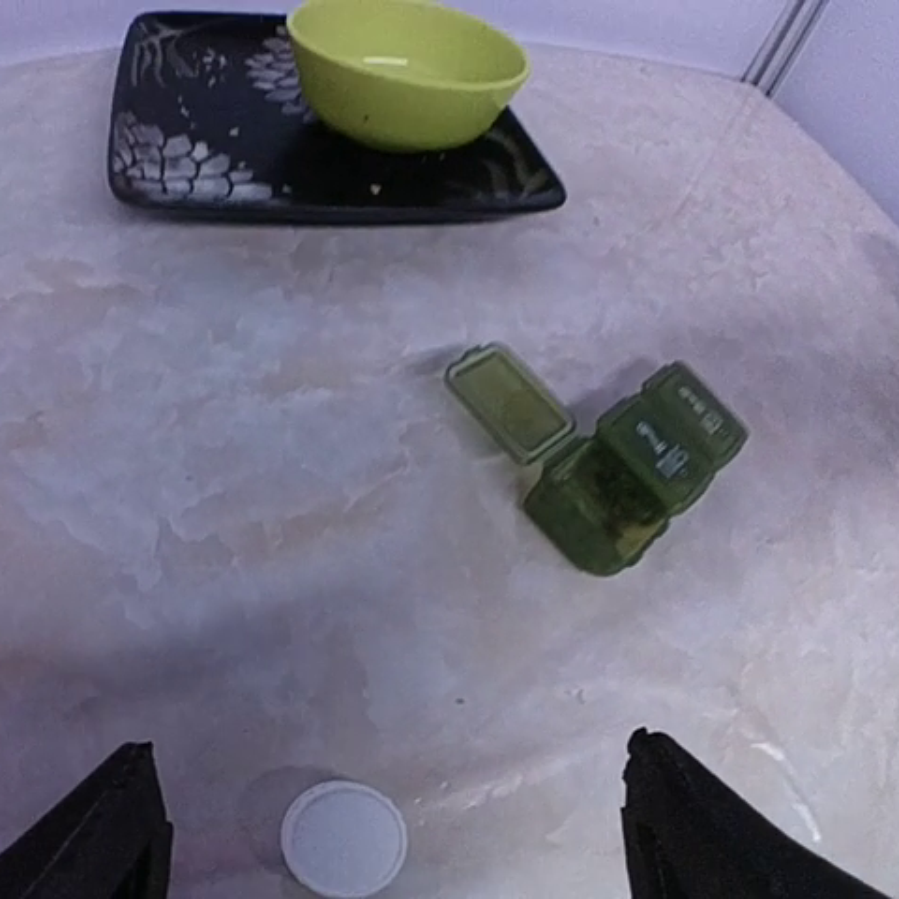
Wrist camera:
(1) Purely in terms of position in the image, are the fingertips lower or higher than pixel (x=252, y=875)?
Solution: higher
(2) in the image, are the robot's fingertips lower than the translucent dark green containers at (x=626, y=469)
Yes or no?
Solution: yes
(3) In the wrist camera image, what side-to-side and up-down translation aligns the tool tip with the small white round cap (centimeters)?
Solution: left by 1.2 / down by 6.3
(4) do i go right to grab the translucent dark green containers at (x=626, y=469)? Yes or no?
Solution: yes
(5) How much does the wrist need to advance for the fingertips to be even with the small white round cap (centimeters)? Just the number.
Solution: 2.6
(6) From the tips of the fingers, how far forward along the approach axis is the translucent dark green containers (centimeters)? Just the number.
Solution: 11.5
